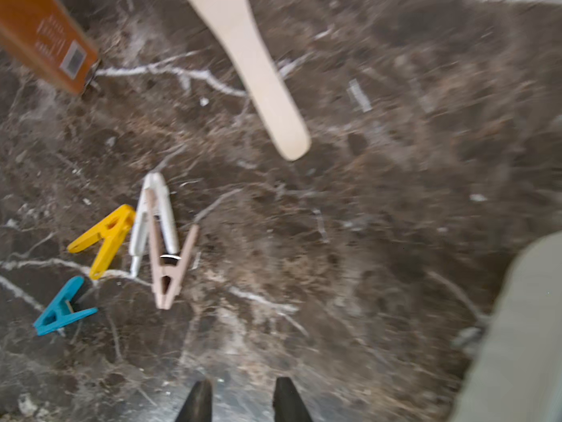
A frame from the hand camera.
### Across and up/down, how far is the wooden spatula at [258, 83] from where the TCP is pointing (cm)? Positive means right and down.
[1.1, -9.5]

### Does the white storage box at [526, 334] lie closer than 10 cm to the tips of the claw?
no

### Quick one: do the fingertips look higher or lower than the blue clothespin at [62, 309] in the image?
lower

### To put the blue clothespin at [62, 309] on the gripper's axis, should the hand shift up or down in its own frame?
down

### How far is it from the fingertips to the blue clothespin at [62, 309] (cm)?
17.2

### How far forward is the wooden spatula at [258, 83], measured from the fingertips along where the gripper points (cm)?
17.6

